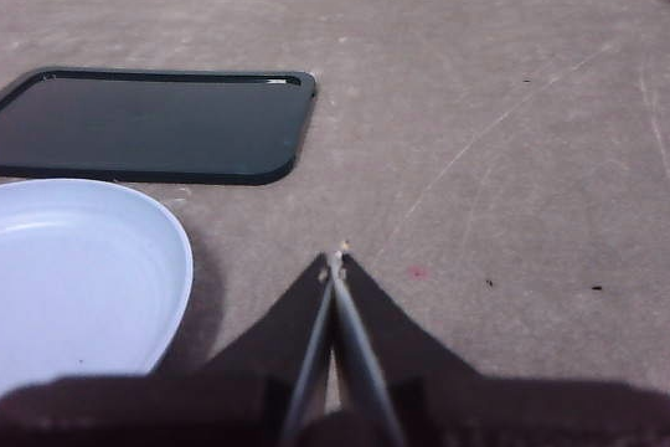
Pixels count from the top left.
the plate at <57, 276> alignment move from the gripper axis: 15 cm to the left, 10 cm down
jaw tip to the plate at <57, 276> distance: 24 cm
